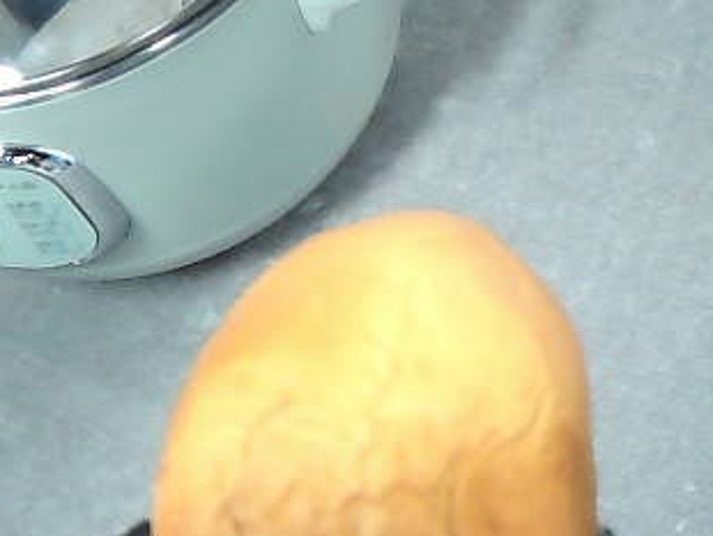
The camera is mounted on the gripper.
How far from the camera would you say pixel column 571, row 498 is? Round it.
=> Close to 10 cm.
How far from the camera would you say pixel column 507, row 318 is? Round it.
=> Close to 11 cm.
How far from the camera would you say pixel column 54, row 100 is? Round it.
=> Close to 34 cm.
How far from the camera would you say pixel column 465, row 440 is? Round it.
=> Close to 10 cm.
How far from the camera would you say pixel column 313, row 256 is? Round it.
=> Close to 12 cm.
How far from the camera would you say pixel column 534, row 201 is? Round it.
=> Close to 44 cm.
